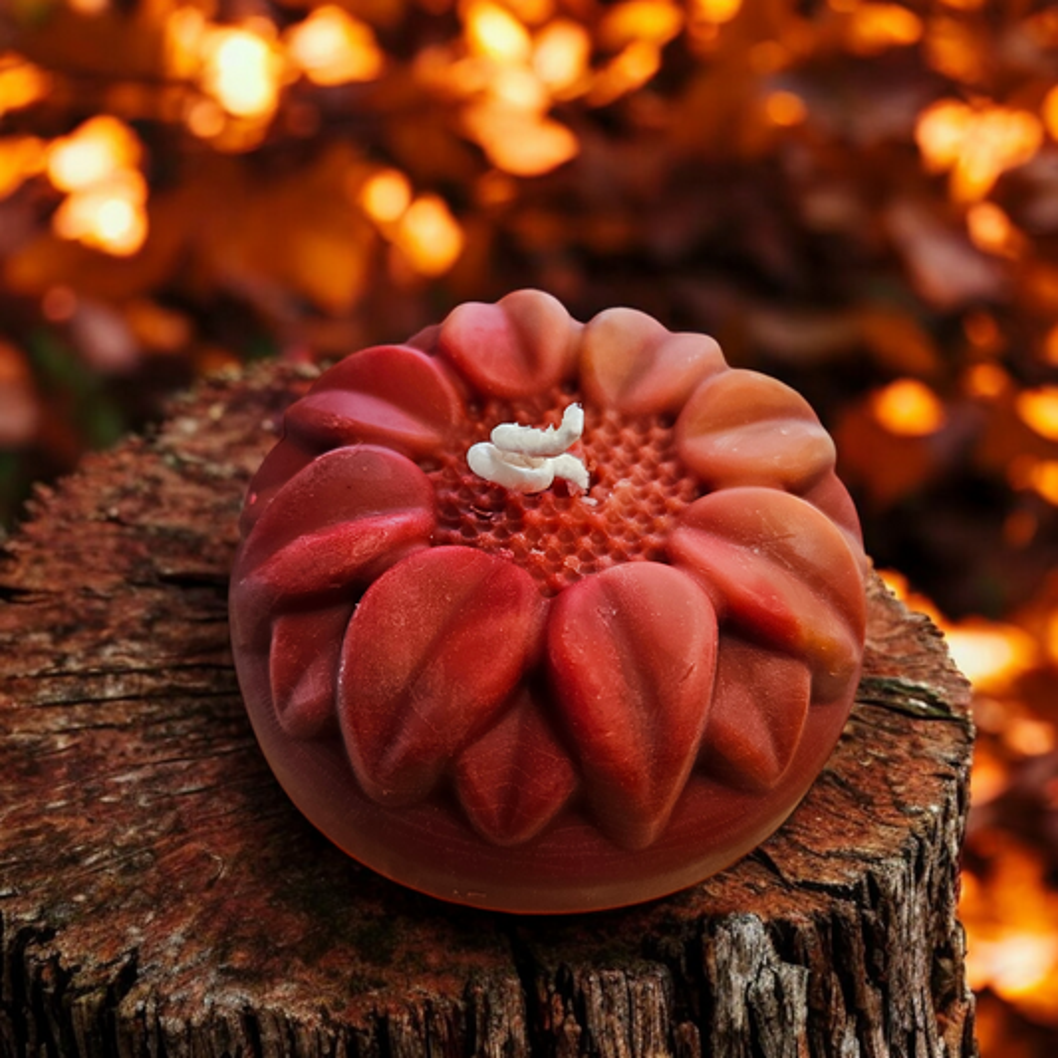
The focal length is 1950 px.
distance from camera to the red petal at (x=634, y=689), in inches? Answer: 8.2 in or so.
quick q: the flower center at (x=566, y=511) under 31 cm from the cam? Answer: yep
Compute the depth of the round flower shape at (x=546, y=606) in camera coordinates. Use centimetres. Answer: Around 21.5 cm.
